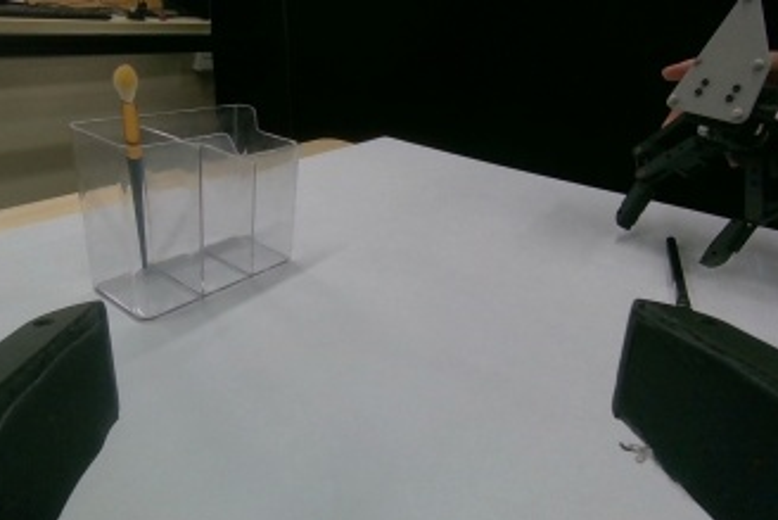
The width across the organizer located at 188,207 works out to 0.133 meters.
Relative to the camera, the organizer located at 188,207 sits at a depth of 0.284 meters.
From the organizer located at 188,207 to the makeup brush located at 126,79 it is 0.082 meters.
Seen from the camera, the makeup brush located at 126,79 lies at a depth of 0.216 meters.
